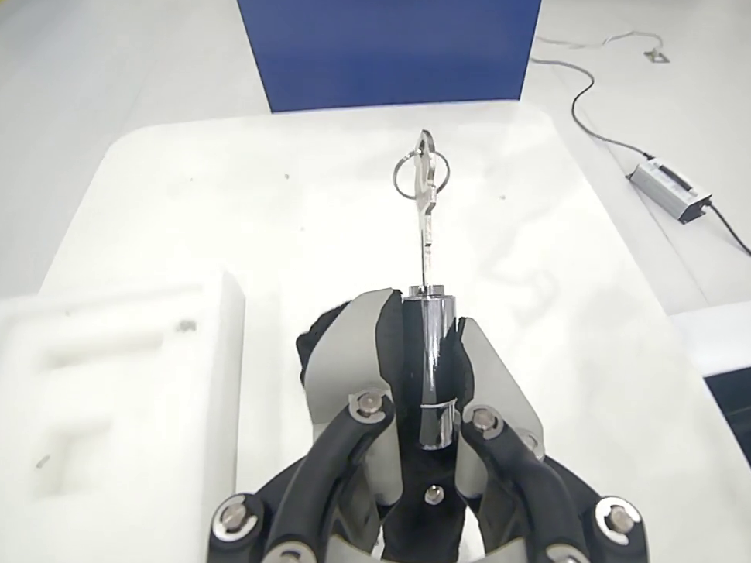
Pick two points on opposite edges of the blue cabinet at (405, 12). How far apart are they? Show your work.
Physical size ≈ 40.1 cm
Endpoints: (240, 12), (538, 12)
Size in the image = 538 - 240 = 298 px
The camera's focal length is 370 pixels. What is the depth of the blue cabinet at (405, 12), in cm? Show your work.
Depth = focal length · physical size / size in the image = 370 · 40.1 / 298 = 49.8 cm
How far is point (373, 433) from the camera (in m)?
0.084
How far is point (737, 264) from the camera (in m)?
1.229
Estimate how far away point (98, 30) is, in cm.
201.3
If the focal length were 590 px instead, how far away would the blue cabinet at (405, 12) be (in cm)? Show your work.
Depth = focal length · physical size / size in the image = 590 · 40.1 / 298 = 79.4 cm
